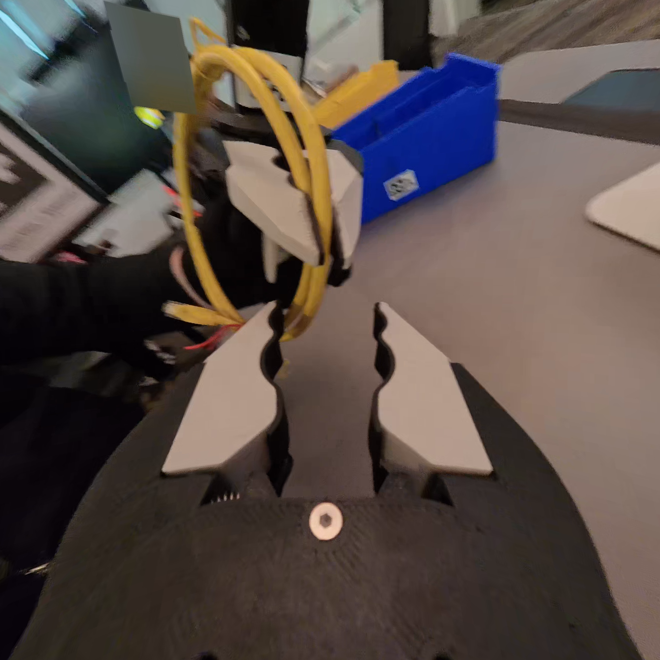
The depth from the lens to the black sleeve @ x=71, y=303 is 33.2 centimetres.
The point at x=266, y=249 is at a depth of 14.0 centimetres.
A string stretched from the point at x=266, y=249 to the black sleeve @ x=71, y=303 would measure 33.7 centimetres.
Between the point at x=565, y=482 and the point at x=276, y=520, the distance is 19.5 centimetres.
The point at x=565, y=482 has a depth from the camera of 16.3 centimetres.
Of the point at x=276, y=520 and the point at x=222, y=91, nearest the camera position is the point at x=276, y=520.
